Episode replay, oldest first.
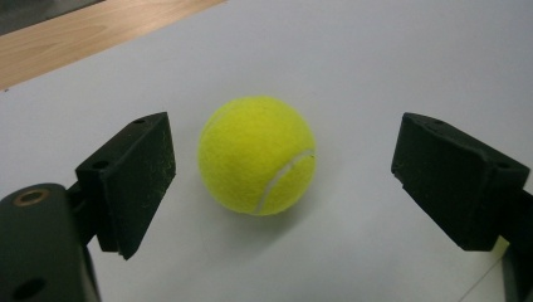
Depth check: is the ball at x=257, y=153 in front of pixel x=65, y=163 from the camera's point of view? Yes.
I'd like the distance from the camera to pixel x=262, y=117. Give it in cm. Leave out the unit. 12.9
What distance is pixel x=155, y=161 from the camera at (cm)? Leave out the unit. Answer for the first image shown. 8.8
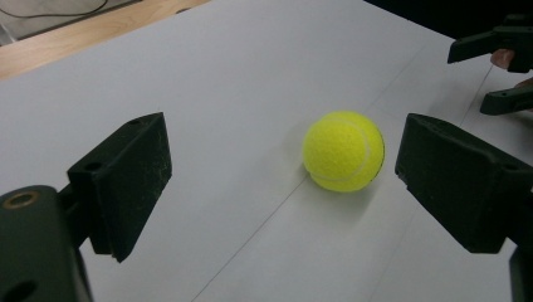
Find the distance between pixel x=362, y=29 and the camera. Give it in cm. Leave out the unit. 42.4
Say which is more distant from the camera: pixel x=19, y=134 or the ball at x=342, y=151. pixel x=19, y=134
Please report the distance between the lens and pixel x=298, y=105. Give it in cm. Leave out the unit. 29.9
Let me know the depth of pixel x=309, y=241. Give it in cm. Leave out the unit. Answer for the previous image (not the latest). 16.2
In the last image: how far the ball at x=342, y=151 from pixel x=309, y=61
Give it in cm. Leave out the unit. 19.4
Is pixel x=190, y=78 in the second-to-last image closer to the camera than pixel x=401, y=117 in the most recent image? Yes.
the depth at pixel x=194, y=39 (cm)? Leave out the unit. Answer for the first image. 24.3
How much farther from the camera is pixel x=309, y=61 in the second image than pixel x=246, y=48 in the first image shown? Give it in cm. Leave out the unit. 11.9
